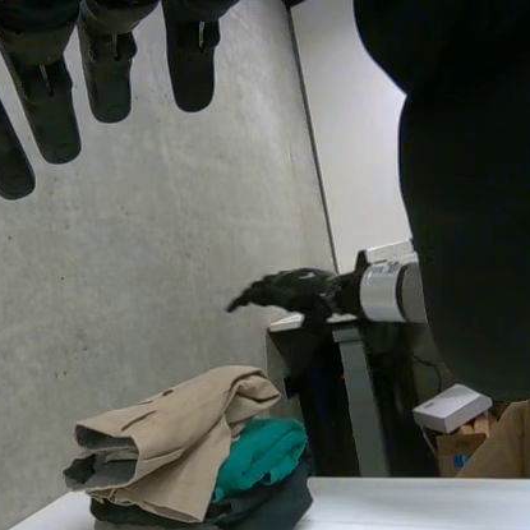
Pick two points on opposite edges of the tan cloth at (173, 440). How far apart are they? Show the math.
Physical size: about 15.5 cm
Edge pixels: (156, 396), (204, 517)
Size in pixels = sqrt((204 - 156)^2 + (517 - 396)^2) = 130 px
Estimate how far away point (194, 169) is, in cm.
150.6
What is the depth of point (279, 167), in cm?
217.4
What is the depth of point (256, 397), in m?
0.643
